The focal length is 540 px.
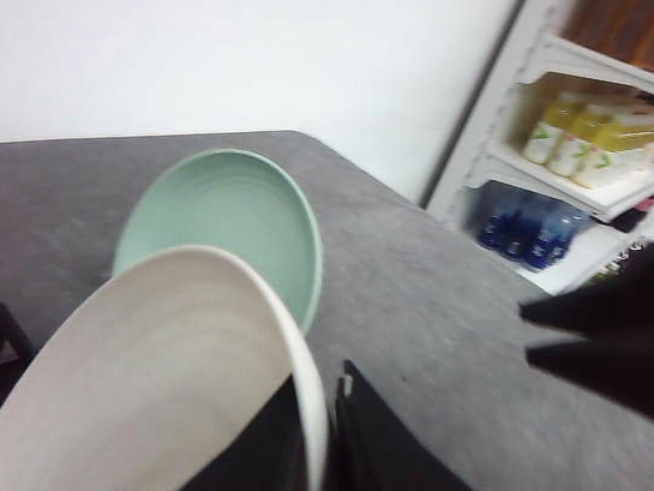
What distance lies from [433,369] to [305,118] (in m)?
0.642

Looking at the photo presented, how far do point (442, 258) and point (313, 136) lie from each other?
1.447 feet

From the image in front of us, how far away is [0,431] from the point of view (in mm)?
178

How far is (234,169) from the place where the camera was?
0.456 meters

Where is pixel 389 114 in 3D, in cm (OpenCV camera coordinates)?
(14.7, -30.9, 129.1)

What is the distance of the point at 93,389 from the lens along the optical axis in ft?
0.591

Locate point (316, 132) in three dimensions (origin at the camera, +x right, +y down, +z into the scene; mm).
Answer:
(-22, -234, 1133)

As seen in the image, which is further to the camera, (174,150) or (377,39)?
(377,39)

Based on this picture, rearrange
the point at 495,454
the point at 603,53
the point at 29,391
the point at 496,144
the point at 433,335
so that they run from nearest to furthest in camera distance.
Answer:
the point at 29,391 → the point at 495,454 → the point at 433,335 → the point at 603,53 → the point at 496,144

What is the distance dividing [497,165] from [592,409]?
1081 mm

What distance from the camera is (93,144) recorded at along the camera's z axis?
764 mm

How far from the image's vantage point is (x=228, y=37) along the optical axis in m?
0.847

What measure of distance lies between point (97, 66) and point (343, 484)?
0.749 m

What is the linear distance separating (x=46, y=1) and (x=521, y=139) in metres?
1.389

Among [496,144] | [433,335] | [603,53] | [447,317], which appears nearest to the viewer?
[433,335]

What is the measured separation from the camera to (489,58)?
147.7 cm

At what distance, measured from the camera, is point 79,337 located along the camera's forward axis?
0.184 metres

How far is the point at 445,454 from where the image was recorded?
489mm

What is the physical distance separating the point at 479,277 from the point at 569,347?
540 millimetres

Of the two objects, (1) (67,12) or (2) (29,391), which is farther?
(1) (67,12)

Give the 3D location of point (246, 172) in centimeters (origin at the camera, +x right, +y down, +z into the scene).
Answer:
(-6.6, -6.0, 44.9)

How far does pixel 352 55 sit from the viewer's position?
3.526 feet

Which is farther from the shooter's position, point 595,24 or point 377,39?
point 595,24
